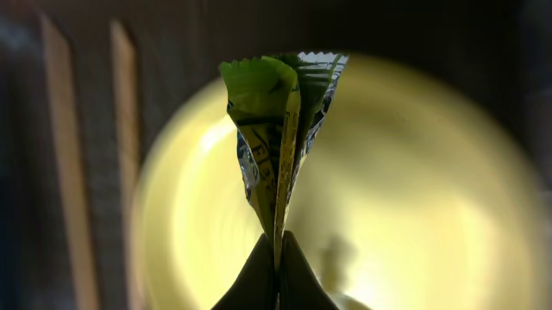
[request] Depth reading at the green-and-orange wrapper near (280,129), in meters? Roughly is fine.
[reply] 0.09
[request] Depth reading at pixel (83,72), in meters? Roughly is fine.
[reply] 0.20
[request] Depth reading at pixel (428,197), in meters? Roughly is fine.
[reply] 0.14
